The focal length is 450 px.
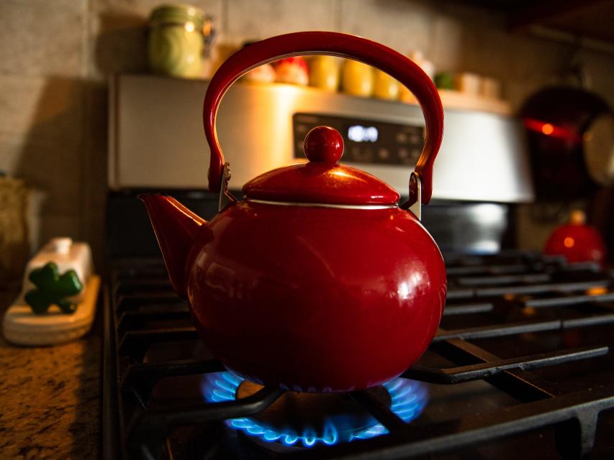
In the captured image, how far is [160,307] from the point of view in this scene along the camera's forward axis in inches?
19.8

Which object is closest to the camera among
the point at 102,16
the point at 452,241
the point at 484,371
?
the point at 484,371

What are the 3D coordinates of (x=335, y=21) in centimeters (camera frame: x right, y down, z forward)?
(6, -48, 102)

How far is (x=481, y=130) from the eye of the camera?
101cm

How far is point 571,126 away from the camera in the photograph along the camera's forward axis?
1087mm

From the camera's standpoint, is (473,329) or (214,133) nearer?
(214,133)

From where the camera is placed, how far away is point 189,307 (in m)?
0.35

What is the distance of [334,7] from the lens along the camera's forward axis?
1013mm

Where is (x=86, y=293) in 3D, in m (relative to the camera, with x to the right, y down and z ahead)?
(-0.31, 0.09, 0.63)

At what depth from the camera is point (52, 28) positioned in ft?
2.71

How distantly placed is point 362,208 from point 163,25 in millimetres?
659

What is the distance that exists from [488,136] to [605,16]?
0.47 meters

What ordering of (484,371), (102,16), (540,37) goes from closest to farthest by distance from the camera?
(484,371)
(102,16)
(540,37)

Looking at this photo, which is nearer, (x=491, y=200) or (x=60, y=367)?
(x=60, y=367)

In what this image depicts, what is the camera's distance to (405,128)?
3.05ft

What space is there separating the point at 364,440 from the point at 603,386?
0.20 meters

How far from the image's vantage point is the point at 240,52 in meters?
0.36

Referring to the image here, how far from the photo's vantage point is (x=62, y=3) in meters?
0.83

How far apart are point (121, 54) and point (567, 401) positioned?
0.90 meters

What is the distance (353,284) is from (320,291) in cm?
2

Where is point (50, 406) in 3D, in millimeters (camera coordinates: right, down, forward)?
(-209, 144, 373)

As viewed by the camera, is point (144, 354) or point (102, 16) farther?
point (102, 16)

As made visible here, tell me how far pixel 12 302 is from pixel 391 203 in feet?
2.05
